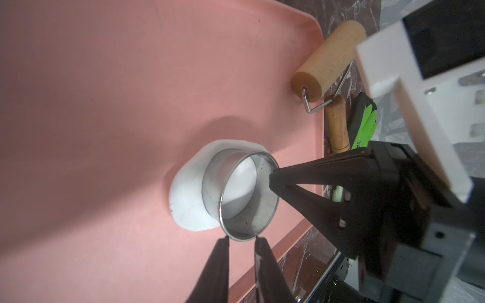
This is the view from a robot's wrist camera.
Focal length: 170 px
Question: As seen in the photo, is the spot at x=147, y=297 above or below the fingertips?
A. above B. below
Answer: B. below

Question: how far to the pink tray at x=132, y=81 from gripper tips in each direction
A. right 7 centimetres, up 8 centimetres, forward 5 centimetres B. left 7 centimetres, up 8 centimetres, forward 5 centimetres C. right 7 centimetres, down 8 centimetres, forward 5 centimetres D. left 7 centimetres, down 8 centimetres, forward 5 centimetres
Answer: B. left 7 centimetres, up 8 centimetres, forward 5 centimetres

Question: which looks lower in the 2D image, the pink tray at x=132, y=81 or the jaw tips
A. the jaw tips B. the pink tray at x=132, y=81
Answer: A. the jaw tips

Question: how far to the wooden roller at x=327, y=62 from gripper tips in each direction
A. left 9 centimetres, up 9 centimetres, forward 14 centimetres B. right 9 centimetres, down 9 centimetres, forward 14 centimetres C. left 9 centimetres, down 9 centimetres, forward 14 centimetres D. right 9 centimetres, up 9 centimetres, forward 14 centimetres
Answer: D. right 9 centimetres, up 9 centimetres, forward 14 centimetres

